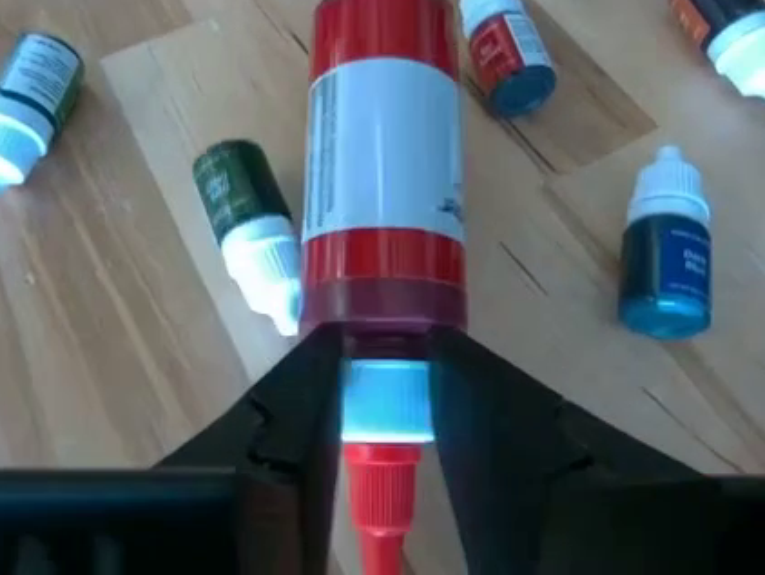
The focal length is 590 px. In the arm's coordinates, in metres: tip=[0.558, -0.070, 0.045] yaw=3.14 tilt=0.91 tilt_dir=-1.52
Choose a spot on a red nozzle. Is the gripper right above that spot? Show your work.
Red nozzle: pixel (379, 494)
Spot straight below the gripper: (395, 356)
Gap right in the picture: about -0.004 m
Gap up in the picture: about -0.024 m
Picture right, in the arm's axes = (cos(yaw), sin(yaw)) = (cos(3.14), sin(3.14)) = (-1.000, 0.002)
Picture up, in the arm's axes = (-sin(yaw), cos(yaw)) = (-0.002, -1.000)
Move = gap right * picture right + gap up * picture up = -0.004 * (-1.000, 0.002) + (-0.024) * (-0.002, -1.000) = (0.004, 0.024) m
Goal = tip + move = (0.558, -0.070) + (0.004, 0.024) = (0.562, -0.046) m
Length of the move = sqrt(0.004^2 + 0.024^2) = 0.024 m
Lined up (within 0.02 m)? 0.024 >= 0.02, so no
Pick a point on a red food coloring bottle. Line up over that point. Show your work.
Red food coloring bottle: pixel (385, 158)
Spot straight below the gripper: (395, 356)
Gap right in the picture: about -0.001 m
Gap up in the picture: about 0.031 m
Picture right, in the arm's axes = (cos(yaw), sin(yaw)) = (cos(3.14), sin(3.14)) = (-1.000, 0.002)
Picture up, in the arm's axes = (-sin(yaw), cos(yaw)) = (-0.002, -1.000)
Move = gap right * picture right + gap up * picture up = -0.001 * (-1.000, 0.002) + 0.031 * (-0.002, -1.000) = (0.001, -0.031) m
Goal = tip + move = (0.558, -0.070) + (0.001, -0.031) = (0.559, -0.101) m
Length of the move = sqrt(0.001^2 + (-0.031)^2) = 0.031 m
Already lined up (within 0.02 m)? 0.031 >= 0.02, so no
